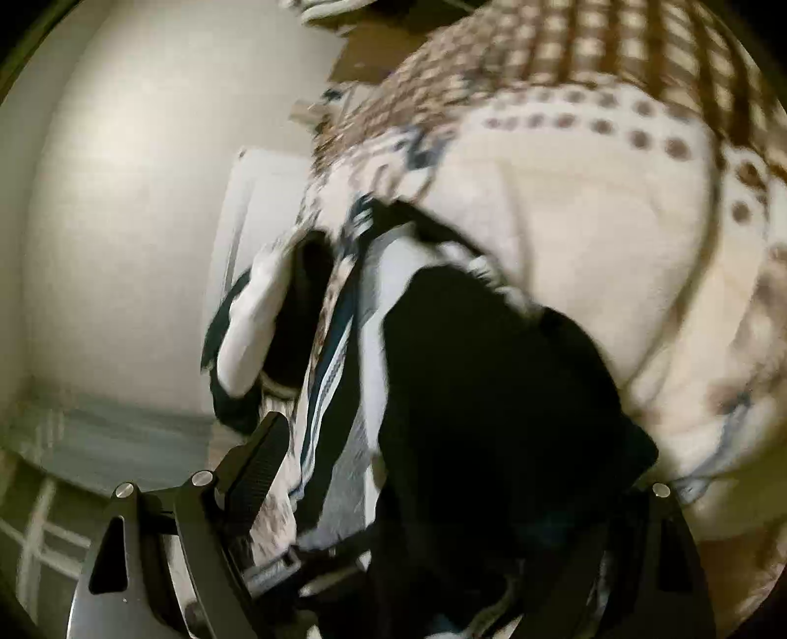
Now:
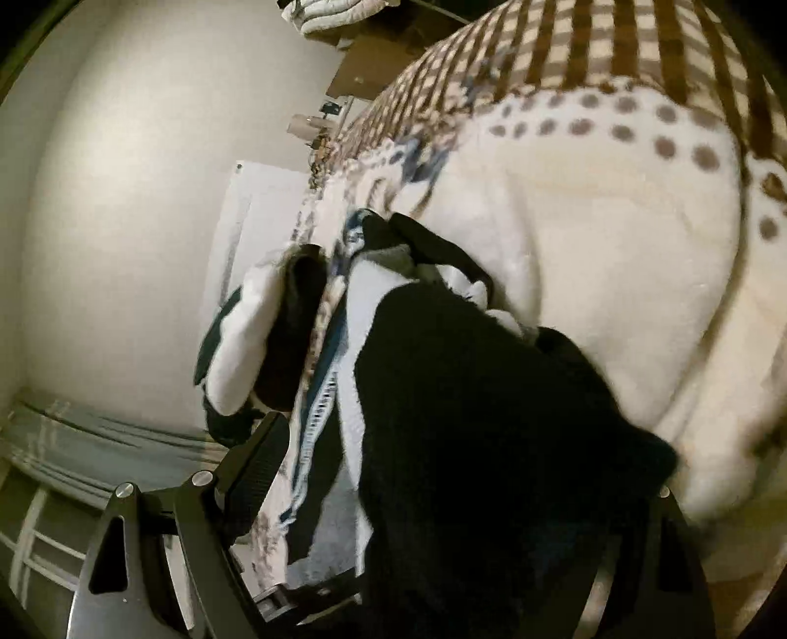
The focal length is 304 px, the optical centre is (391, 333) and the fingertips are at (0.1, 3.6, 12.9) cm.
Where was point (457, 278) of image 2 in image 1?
[459, 254]
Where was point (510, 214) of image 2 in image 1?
[503, 199]
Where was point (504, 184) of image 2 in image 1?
[498, 172]
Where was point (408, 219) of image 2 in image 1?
[411, 203]
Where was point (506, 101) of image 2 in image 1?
[500, 95]
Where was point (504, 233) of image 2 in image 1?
[498, 217]
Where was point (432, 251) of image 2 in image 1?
[436, 231]
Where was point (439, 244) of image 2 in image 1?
[441, 225]
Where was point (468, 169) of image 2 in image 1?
[465, 158]
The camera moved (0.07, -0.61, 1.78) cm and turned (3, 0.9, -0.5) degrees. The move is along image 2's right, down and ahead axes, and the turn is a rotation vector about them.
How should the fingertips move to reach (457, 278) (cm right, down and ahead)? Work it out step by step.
Same point in image 1: (459, 254)
Lens distortion: small
Without the rotation = (459, 254) rotated by (-3, -0.9, 0.5) degrees = (454, 272)
Disparity in y = 272 - 278 = -6 px, too small to triangulate
Depth by eye ≈ 14.7 cm
Right of the camera ≈ 3.3 cm
Down from the camera ≈ -2.8 cm
From the fingertips = (right, down, depth) - fingertips = (3.3, -2.8, 14.7) - (0.1, 3.6, 12.9) = (3.2, -6.4, 1.8) cm
Between the fingers? no
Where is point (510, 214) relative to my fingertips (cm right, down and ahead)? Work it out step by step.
Same point in image 1: (503, 199)
Lens distortion: too large to triangulate
Depth by eye ≈ 13.7 cm
Right of the camera ≈ 6.0 cm
Down from the camera ≈ -6.1 cm
From the fingertips = (right, down, depth) - fingertips = (6.0, -6.1, 13.7) - (0.1, 3.6, 12.9) = (5.9, -9.7, 0.8) cm
Between the fingers? no
